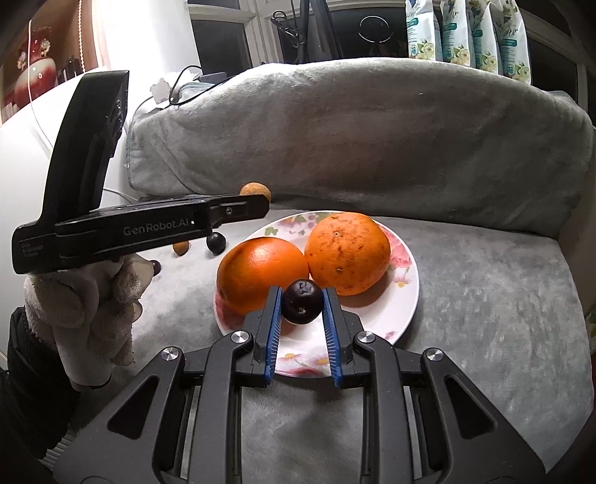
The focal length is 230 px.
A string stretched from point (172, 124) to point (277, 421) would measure forty-three centimetres.
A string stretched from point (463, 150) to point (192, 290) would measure thirty-five centimetres.
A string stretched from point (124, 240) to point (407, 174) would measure twenty-seven centimetres.
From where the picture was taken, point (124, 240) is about eight centimetres away.
